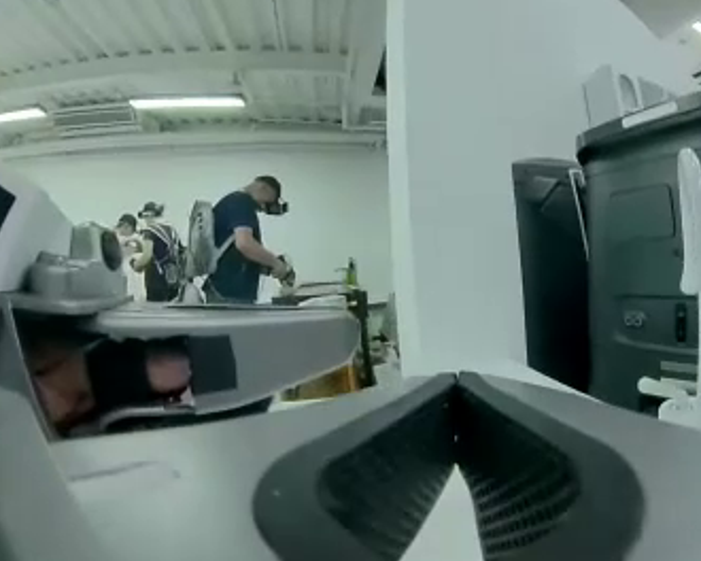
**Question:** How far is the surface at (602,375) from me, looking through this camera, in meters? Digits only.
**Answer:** 0.655

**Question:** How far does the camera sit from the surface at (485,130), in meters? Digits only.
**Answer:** 0.577

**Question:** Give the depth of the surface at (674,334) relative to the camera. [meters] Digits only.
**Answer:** 0.448

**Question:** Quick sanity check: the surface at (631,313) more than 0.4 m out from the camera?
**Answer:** Yes

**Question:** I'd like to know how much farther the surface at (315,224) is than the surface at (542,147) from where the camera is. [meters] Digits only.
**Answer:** 2.626

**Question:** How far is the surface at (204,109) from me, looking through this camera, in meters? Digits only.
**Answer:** 3.756

